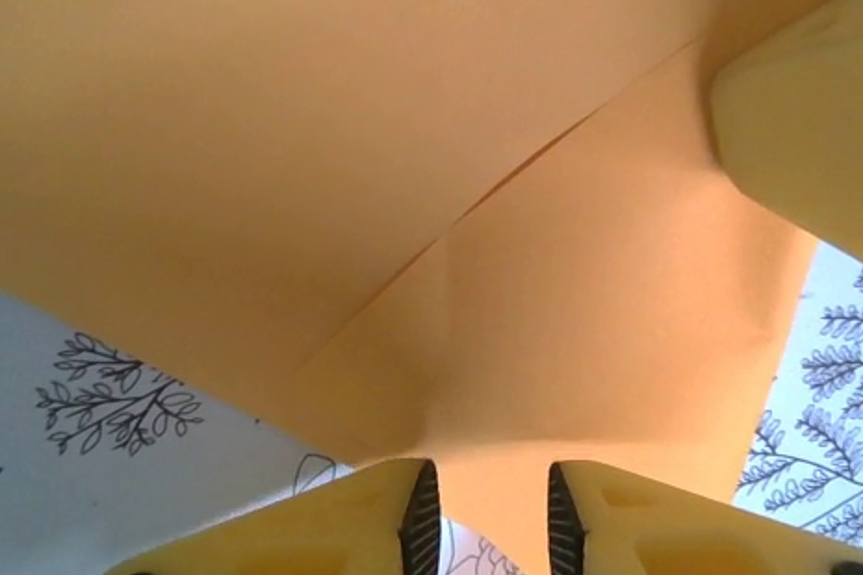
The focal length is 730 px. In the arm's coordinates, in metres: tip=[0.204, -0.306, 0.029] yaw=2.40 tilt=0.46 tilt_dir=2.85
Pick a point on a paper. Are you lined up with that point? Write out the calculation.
Paper: pixel (494, 394)
Where the gripper would land: (456, 440)
Gap right in the picture ≈ 0.007 m
Gap up in the picture ≈ 0.006 m
Picture right, in the arm's axes = (cos(yaw), sin(yaw)) = (cos(2.40), sin(2.40)) = (-0.737, 0.675)
Picture up, in the arm's axes = (-sin(yaw), cos(yaw)) = (-0.675, -0.737)
Move = gap right × picture right + gap up × picture up = 0.007 × (-0.737, 0.675) + 0.006 × (-0.675, -0.737) = (-0.009, 0.000) m
New position = tip + move = (0.204, -0.306) + (-0.009, 0.000) = (0.195, -0.306) m
Distance to move = √((-0.009)² + 0.000²) = 0.009 m
Lined up (within 0.02 m)? 0.009 < 0.02, so yes
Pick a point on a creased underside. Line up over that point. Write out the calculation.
Creased underside: pixel (344, 58)
Where the gripper would land: (456, 440)
Gap right in the picture ≈ -0.013 m
Gap up in the picture ≈ 0.054 m
Picture right, in the arm's axes = (cos(yaw), sin(yaw)) = (cos(2.40), sin(2.40)) = (-0.737, 0.675)
Picture up, in the arm's axes = (-sin(yaw), cos(yaw)) = (-0.675, -0.737)
Move = gap right × picture right + gap up × picture up = -0.013 × (-0.737, 0.675) + 0.054 × (-0.675, -0.737) = (-0.027, -0.049) m
New position = tip + move = (0.204, -0.306) + (-0.027, -0.049) = (0.177, -0.355) m
Distance to move = √((-0.027)² + (-0.049)²) = 0.056 m
Lined up before moving (within 0.02 m)? 0.056 ≥ 0.02, so no
